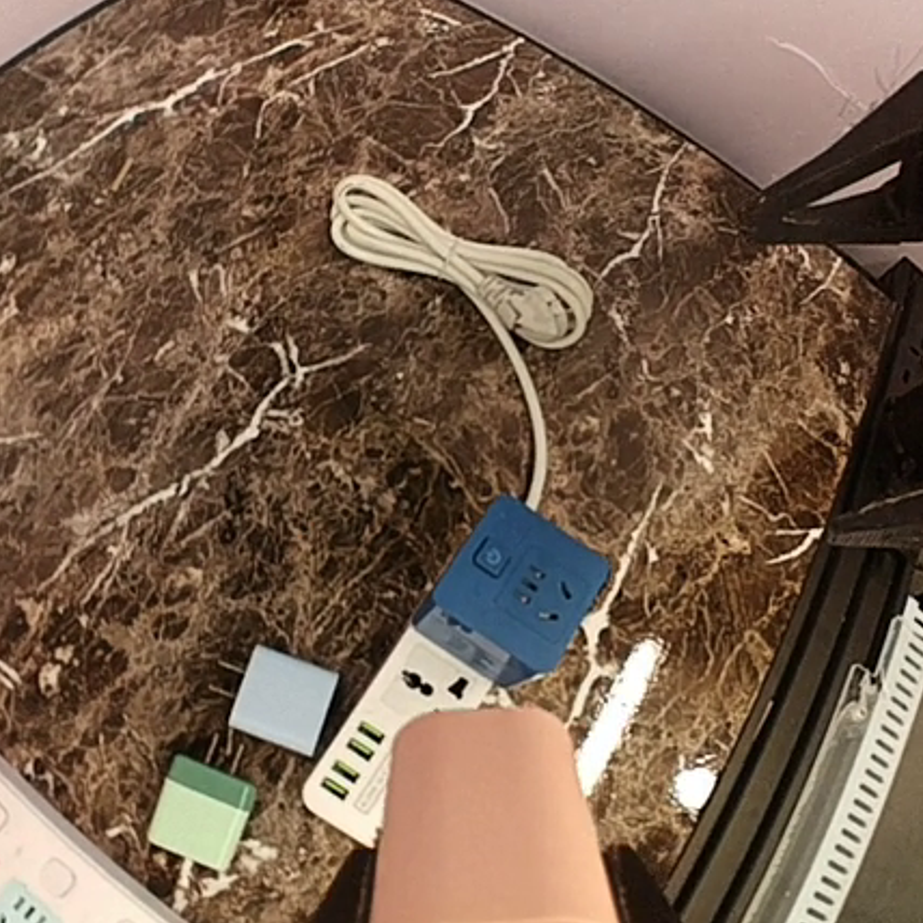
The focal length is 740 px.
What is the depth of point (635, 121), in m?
0.572
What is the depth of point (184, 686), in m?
0.337
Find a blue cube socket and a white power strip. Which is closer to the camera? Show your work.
Blue cube socket: at (507, 607), depth ≈ 29.9 cm
White power strip: at (42, 902), depth ≈ 25.6 cm
Comparison: 25.6 < 29.9
Answer: white power strip
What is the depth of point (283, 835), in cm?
32.4
